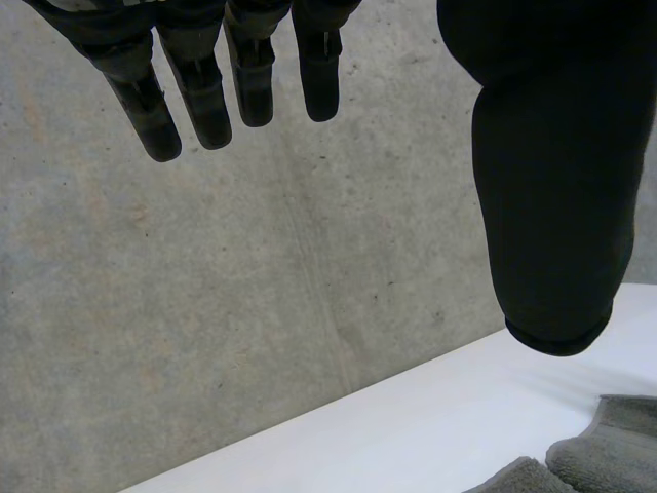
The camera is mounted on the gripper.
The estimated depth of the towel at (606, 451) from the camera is 14.9 inches.
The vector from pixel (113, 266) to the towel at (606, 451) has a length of 26.5 inches.
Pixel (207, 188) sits 26.5 inches from the camera.
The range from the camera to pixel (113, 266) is 24.9 inches.
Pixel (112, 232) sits 24.9 inches from the camera.
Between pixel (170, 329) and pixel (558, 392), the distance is 23.0 inches.
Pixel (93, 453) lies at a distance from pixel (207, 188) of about 17.9 inches.
